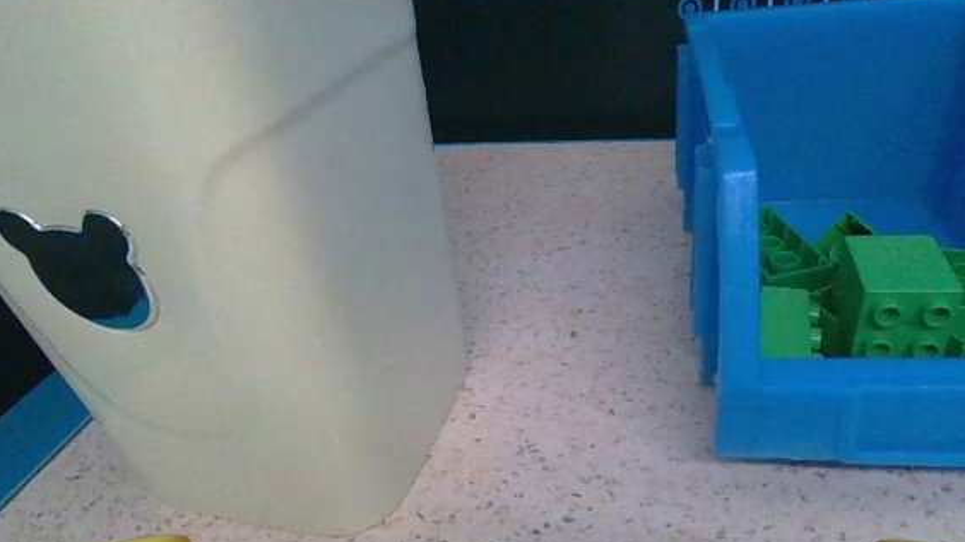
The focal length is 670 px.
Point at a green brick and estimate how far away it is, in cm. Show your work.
Location: (899, 289)
Edge pixels: (834, 296), (962, 296)
Size in pixels = 962 - 834 = 128 px
Physical size ≈ 4.6 cm
Depth = focal length · physical size / size in pixels = 670 · 4.6 / 128 = 24.1 cm
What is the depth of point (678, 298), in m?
0.343
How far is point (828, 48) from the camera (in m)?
0.342
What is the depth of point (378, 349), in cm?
23.1
